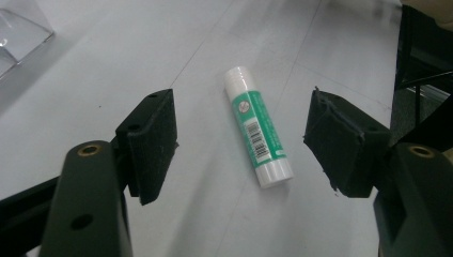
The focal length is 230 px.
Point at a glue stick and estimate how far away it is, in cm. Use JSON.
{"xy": [266, 152], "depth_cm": 16.0}
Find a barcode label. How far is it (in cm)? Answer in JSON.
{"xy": [256, 139], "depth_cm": 16.5}
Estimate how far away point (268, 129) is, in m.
0.167
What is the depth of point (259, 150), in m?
0.163
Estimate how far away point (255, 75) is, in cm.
21.9
